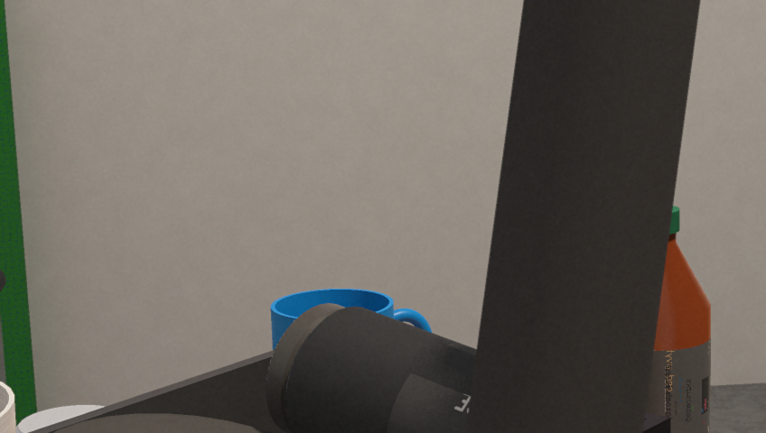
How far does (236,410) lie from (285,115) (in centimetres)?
307.4

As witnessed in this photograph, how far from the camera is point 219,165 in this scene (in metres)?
4.02

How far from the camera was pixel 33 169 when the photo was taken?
13.099ft

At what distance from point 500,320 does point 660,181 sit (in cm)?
6.0

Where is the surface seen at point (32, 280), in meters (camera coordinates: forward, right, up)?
(4.047, -0.868, -0.158)

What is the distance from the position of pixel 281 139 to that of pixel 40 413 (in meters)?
3.07

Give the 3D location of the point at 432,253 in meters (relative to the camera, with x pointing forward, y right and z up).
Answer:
(4.106, 0.124, -0.094)

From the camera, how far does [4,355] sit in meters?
3.97

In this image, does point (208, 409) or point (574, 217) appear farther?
point (208, 409)

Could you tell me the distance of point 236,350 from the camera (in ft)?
13.52

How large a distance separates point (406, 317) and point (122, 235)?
2.91 meters

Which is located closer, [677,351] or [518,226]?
[518,226]

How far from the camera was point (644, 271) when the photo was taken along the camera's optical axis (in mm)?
464

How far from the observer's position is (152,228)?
4.04 meters

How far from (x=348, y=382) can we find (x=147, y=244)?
3.27 m

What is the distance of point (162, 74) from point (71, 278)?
55.8 cm

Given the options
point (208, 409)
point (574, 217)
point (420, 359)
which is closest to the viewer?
point (574, 217)

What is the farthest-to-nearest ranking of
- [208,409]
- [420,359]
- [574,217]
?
[208,409] > [420,359] > [574,217]

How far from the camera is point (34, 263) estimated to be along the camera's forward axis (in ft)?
13.25

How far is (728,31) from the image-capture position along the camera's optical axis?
404.6 centimetres

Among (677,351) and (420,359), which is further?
(677,351)

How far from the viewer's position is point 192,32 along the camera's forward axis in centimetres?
395.3

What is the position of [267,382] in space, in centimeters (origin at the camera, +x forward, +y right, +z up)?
(86.8, -6.1, -8.8)
